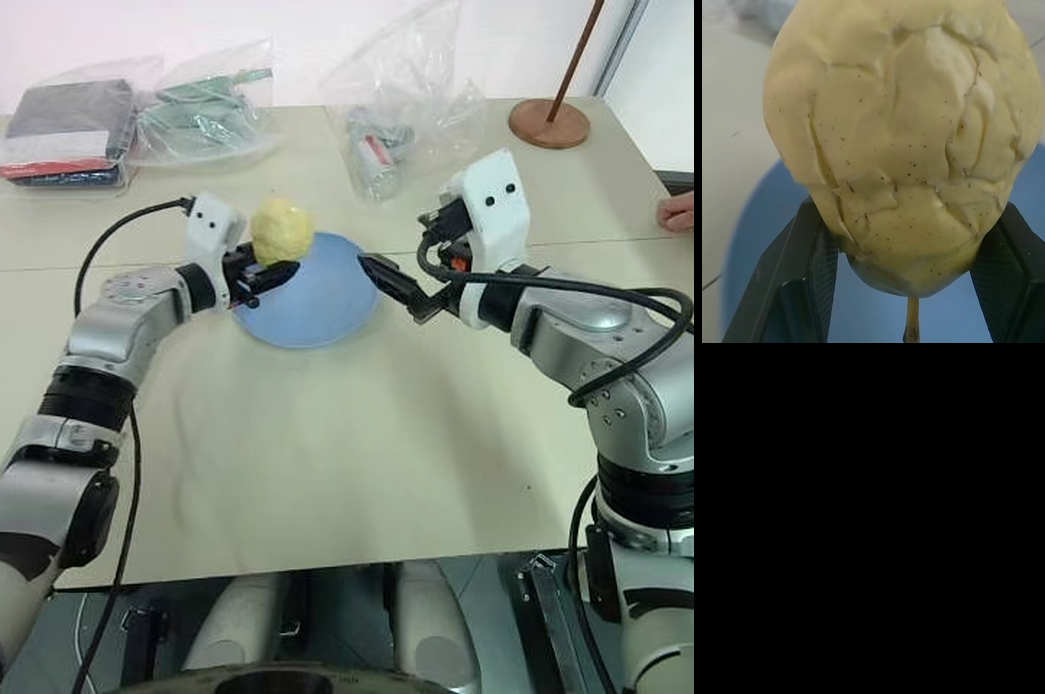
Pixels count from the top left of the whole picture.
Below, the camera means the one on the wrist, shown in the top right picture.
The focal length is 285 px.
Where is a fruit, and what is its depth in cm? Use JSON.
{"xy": [902, 143], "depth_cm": 5.5}
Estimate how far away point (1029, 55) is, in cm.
6.2
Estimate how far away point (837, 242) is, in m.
0.071
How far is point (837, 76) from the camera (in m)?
0.055
